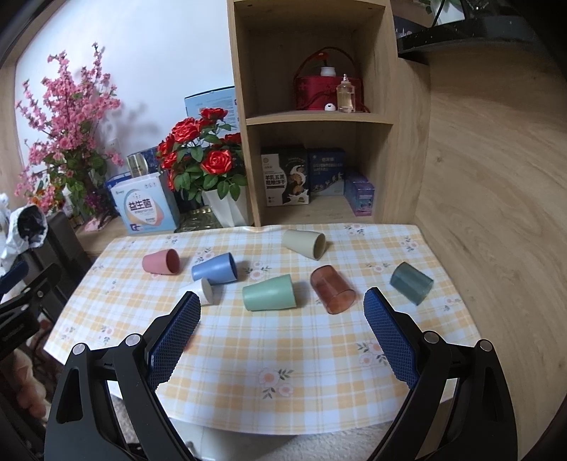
Q: In the actual world, the spot at pixel (318, 148) is how far from the spot at pixel (207, 403), in centimetres?
A: 92.4
Q: What distance separates the spot at pixel (416, 206) from the spot at pixel (225, 380), in centimetres?
A: 73.5
Q: In three-dimensional space, how far apart are the spot at pixel (151, 338) and the spot at pixel (407, 145), in centimetres?
A: 69.0
Q: How much distance separates the camera from the spot at pixel (225, 380), in centimetres?
A: 32.4
Q: For the spot at pixel (416, 206) and the spot at pixel (407, 145), how much farther from the camera is the first, in centimetres?
A: 11.2
